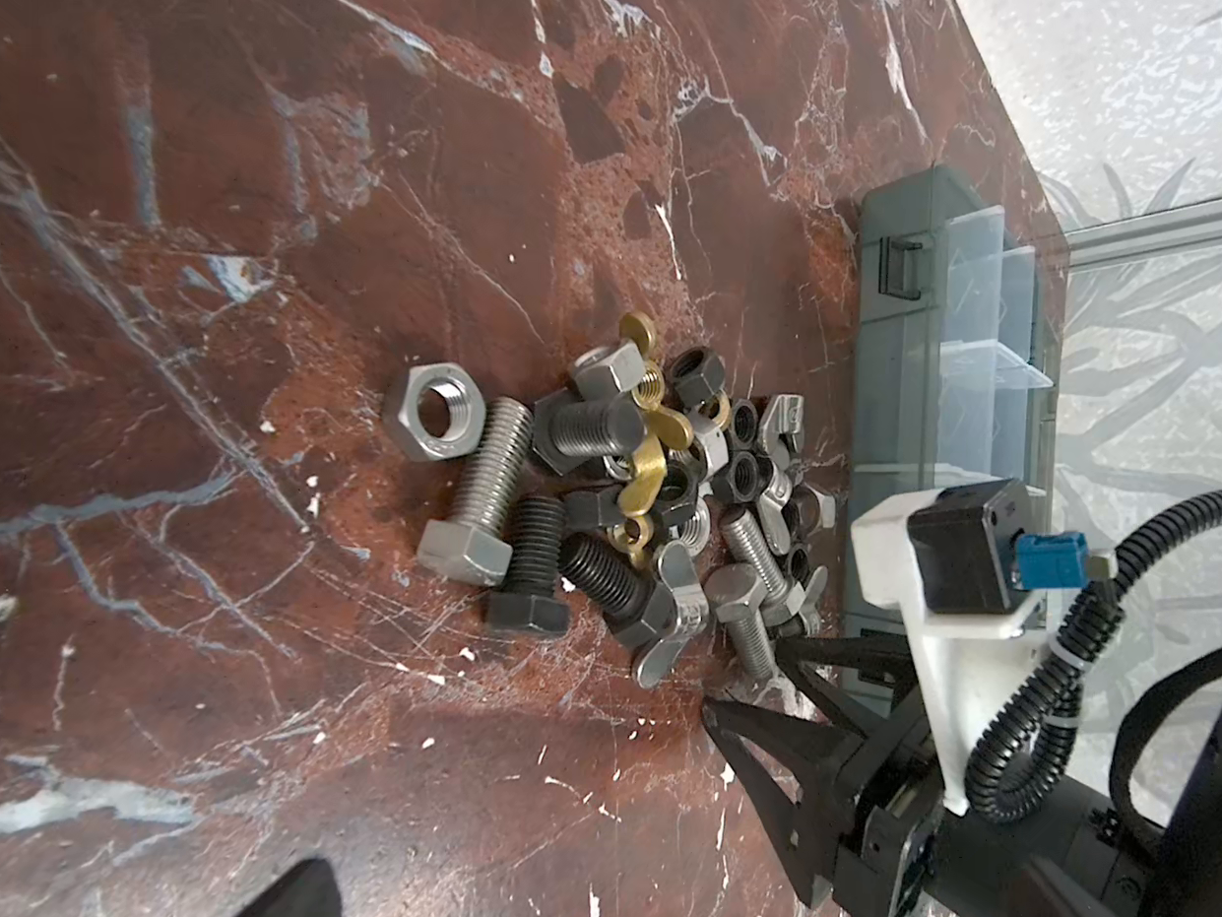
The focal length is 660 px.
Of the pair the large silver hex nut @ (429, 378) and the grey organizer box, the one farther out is the grey organizer box.
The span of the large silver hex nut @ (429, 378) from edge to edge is 1.1 inches.
